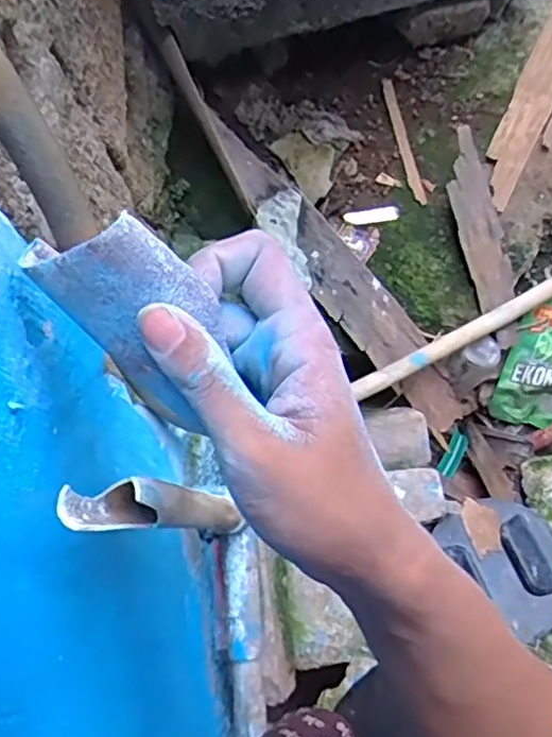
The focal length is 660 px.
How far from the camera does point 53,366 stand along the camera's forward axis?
0.278 m

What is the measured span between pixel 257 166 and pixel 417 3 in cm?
22.2

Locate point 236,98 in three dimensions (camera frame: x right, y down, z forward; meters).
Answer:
(-0.042, -0.292, 0.714)

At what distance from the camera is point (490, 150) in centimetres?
67.0

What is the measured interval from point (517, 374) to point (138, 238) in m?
0.584

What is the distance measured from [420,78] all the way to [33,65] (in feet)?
1.521

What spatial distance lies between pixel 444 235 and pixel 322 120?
180 mm

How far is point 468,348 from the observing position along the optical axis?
2.161 feet

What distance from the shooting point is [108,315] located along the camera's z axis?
0.763 ft

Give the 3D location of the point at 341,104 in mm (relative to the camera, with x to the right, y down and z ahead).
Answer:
(72, -289, 720)

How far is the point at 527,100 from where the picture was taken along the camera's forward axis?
68.3 cm

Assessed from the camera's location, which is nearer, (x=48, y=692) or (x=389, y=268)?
(x=48, y=692)

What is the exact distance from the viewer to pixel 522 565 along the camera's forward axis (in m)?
0.623

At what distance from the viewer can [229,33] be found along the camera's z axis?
2.112 feet

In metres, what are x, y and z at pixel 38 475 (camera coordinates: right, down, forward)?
(-0.089, 0.040, 0.251)

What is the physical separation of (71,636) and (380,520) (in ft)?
0.450

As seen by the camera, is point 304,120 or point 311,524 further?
point 304,120

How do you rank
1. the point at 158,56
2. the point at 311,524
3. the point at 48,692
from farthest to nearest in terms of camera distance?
the point at 158,56
the point at 48,692
the point at 311,524

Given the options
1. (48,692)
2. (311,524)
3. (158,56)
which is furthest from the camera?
(158,56)

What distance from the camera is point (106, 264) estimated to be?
21.5 centimetres

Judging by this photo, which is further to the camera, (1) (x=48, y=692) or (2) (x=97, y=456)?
(2) (x=97, y=456)

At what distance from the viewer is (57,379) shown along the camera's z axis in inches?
11.07

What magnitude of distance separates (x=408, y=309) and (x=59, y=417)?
0.466 m
